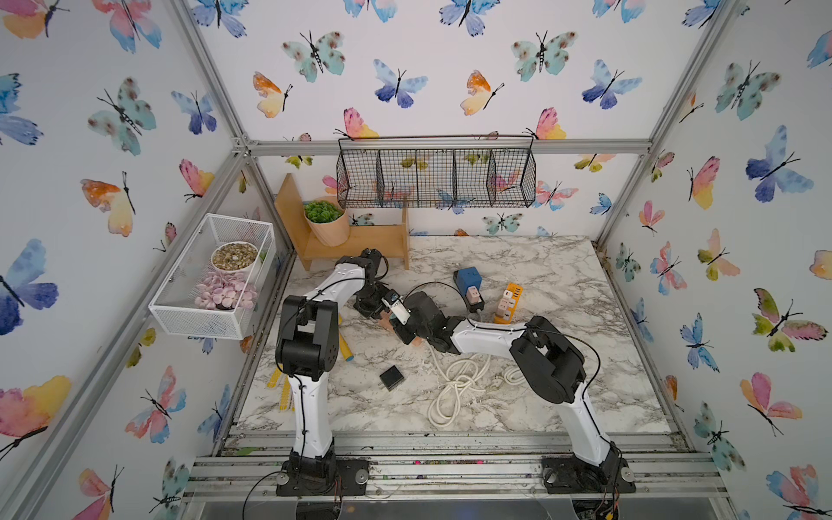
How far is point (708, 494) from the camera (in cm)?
73.6
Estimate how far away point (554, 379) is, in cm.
54.3
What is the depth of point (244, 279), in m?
0.665
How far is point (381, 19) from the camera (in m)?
0.744
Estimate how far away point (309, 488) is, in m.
0.687
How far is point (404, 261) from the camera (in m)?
1.123
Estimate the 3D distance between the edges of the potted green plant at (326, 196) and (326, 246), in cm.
16.5
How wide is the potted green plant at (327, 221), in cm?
13.9
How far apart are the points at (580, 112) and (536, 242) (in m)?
0.466
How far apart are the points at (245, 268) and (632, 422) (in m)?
0.998
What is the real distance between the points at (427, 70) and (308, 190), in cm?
53.6
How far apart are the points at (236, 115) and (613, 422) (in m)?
1.290
